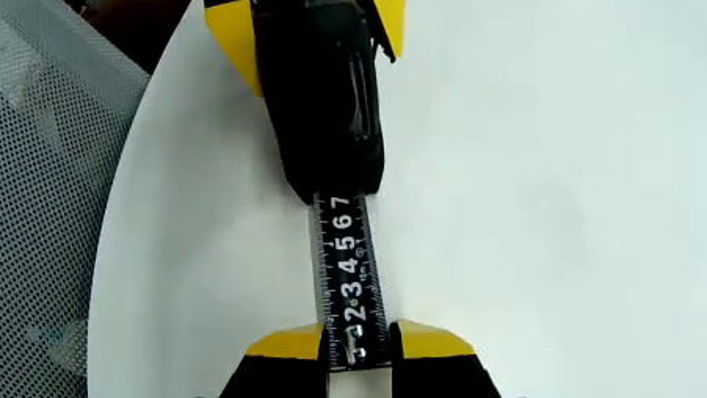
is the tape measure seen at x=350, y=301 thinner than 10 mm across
nope
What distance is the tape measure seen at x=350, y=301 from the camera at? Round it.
Looks like 0.12 m.
